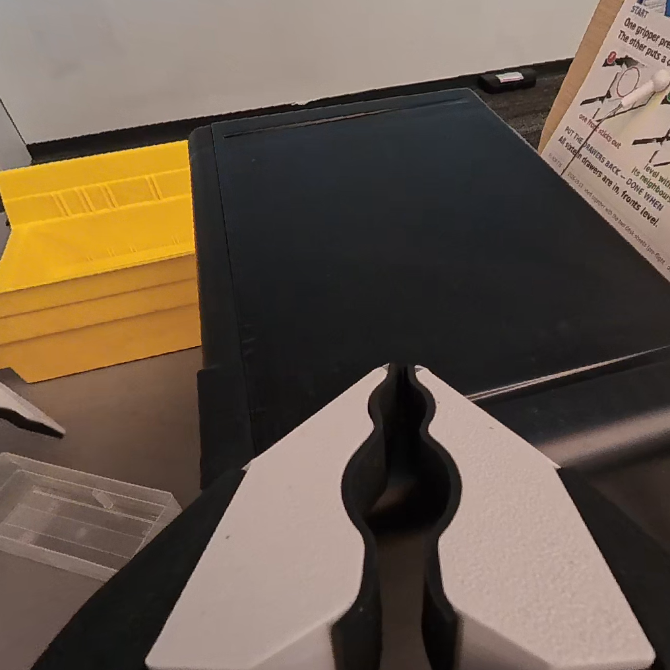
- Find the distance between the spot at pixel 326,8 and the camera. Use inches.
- Its depth is about 106.7 in.
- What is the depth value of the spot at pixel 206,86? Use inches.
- The spot at pixel 206,86 sits about 110.8 in away.
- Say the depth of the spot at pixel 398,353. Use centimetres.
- Roughly 16.6 cm.
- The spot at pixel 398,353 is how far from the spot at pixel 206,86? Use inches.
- About 115.9 in.
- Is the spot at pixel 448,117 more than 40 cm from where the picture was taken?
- Nope.
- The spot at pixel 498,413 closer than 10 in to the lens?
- Yep.
